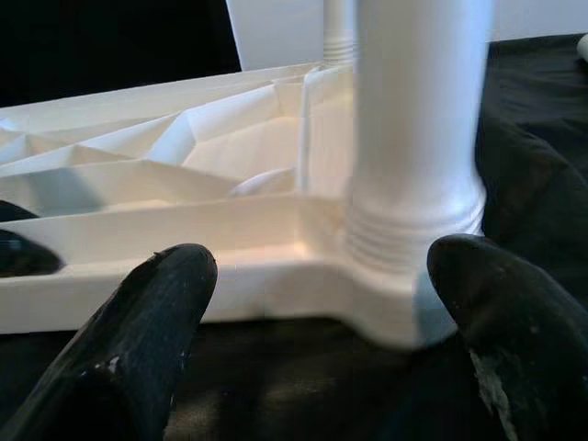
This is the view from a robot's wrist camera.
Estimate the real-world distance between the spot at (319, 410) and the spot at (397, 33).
approx 10.7 centimetres
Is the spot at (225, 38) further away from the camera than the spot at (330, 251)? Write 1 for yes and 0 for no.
1
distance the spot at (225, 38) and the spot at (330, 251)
It's about 49.8 centimetres.
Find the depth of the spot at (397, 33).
The spot at (397, 33) sits about 8.9 centimetres away.
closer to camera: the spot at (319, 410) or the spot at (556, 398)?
Looks like the spot at (556, 398).
